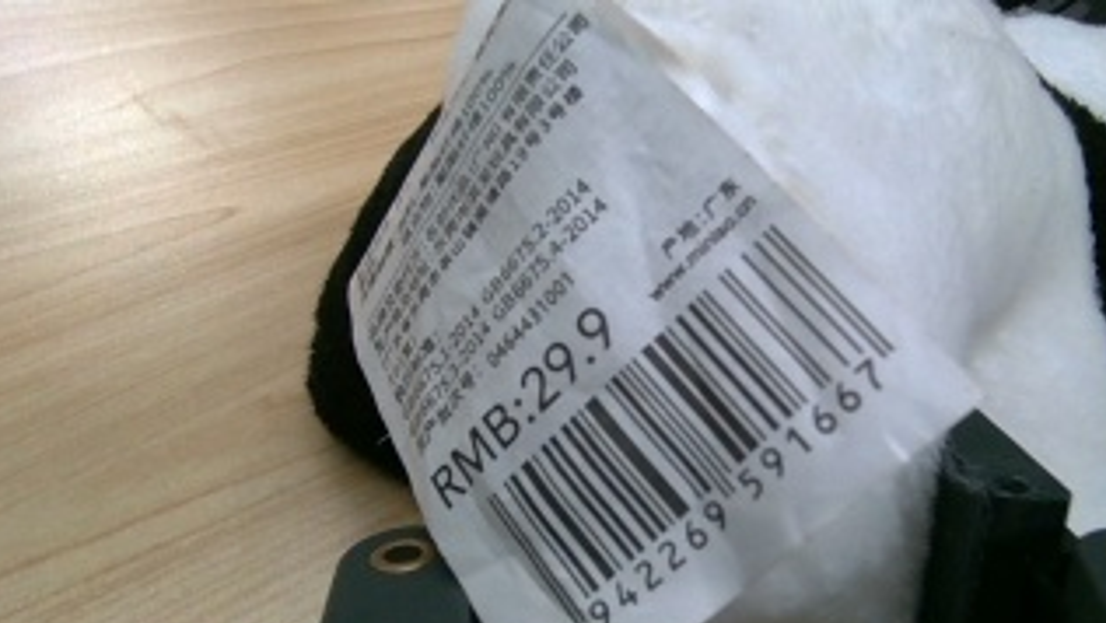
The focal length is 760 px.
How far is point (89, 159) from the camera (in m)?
0.192
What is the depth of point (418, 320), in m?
0.079
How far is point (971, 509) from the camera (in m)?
0.071
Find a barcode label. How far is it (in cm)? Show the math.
Pixel: (694, 400)
Edges: (529, 557), (835, 285)
Apparent size = sqrt((835 - 529)^2 + (557 - 285)^2) = 409 px
True size ≈ 3.7 cm
Depth = focal length * true size / apparent size = 760 * 3.7 / 409 = 6.9 cm
